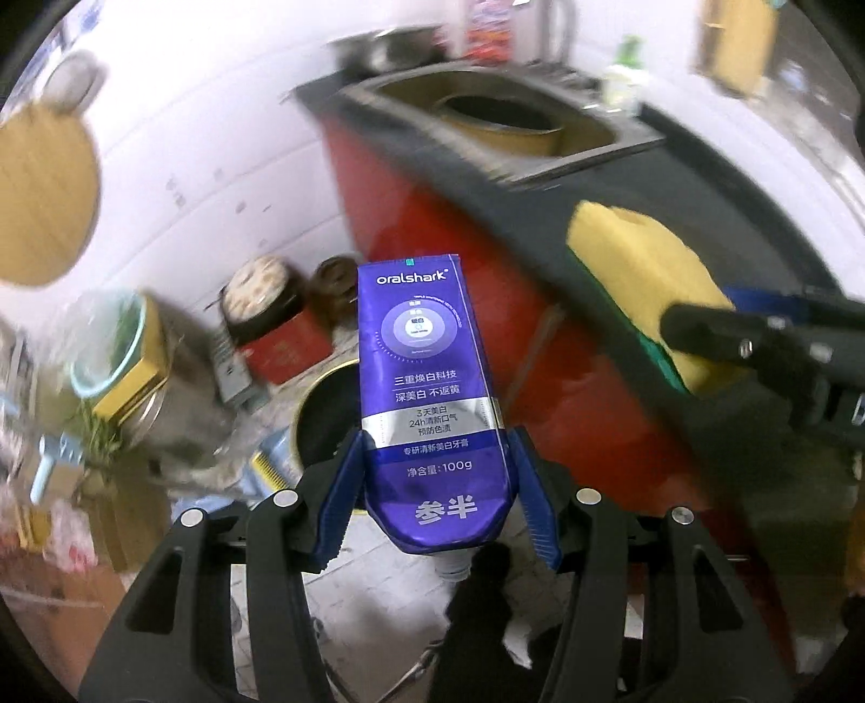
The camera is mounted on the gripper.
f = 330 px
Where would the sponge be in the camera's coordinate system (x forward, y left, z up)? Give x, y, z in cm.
[11.5, -8.3, 2.6]

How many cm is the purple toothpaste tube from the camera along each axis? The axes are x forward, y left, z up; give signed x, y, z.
[12.6, 0.2, -1.5]

